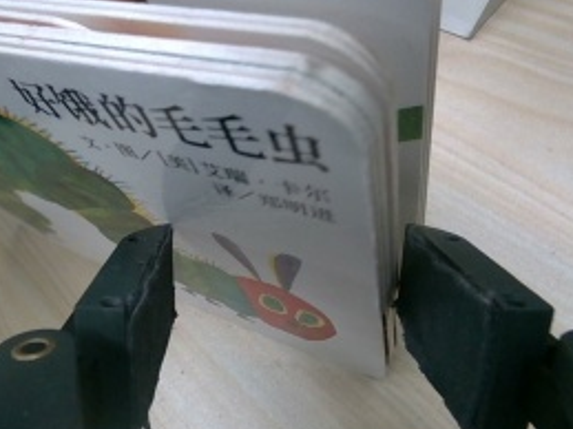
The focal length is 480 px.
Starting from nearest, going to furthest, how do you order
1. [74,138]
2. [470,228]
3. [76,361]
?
1. [76,361]
2. [74,138]
3. [470,228]

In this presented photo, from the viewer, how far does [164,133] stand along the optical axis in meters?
0.071

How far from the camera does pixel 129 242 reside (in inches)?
3.52

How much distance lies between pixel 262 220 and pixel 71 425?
0.141 feet

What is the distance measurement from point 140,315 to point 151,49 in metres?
0.038

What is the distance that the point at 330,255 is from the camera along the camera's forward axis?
0.082 meters

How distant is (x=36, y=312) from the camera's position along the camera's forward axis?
196 millimetres

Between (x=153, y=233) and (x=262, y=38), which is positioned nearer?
(x=262, y=38)

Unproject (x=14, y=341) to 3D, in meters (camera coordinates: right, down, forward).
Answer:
(-0.038, 0.018, 0.064)

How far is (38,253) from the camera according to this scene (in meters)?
0.210

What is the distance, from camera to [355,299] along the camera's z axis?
3.63 inches

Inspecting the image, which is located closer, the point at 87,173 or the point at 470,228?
the point at 87,173

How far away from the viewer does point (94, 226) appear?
0.496 feet

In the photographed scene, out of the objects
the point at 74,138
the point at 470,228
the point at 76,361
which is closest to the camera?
the point at 76,361

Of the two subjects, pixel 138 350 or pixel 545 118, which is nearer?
pixel 138 350

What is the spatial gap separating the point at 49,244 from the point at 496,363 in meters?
0.196

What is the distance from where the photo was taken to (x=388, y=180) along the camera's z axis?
7.1 centimetres

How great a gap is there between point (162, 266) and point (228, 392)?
0.306 ft

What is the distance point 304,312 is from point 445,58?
0.435ft

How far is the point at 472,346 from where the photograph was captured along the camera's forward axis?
0.248ft

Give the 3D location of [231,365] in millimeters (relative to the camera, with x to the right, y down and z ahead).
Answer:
(-20, 54, 168)

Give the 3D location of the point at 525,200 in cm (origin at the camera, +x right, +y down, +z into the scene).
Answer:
(8.1, -0.5, 17.2)
